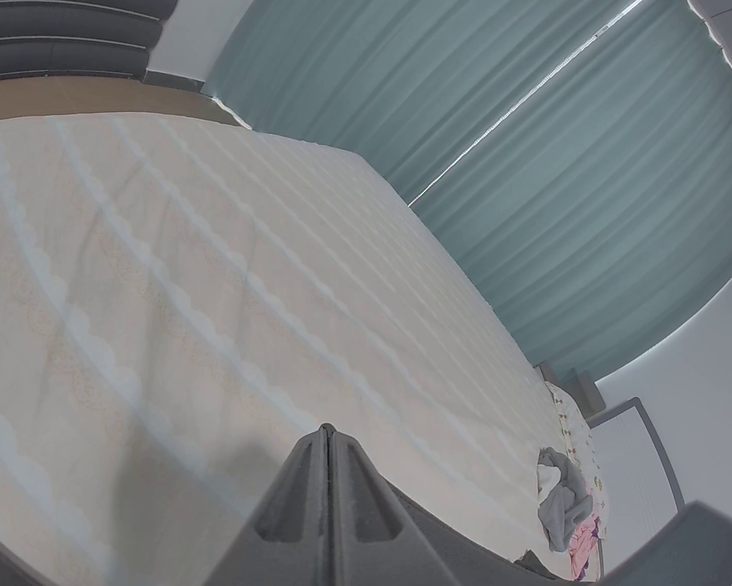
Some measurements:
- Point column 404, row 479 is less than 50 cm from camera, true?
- Yes.
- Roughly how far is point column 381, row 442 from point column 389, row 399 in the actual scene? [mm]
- 55 mm.
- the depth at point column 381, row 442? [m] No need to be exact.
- 0.24 m.
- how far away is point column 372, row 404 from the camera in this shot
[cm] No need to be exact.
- 26 cm.
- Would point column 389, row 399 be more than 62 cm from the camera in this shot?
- No.
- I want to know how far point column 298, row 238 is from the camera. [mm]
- 346 mm.
